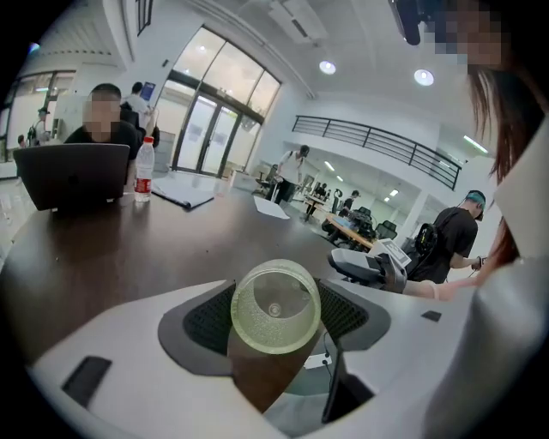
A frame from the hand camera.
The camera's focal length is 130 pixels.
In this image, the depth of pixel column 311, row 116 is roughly 4.06 meters.
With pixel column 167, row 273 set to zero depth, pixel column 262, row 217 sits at 0.46 meters.
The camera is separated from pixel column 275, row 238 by 0.52 meters.
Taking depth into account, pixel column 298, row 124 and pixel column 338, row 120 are 1.56 meters apart.
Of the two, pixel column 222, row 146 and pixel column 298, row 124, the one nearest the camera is pixel column 222, row 146.
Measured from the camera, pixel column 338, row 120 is 3.54 meters away.
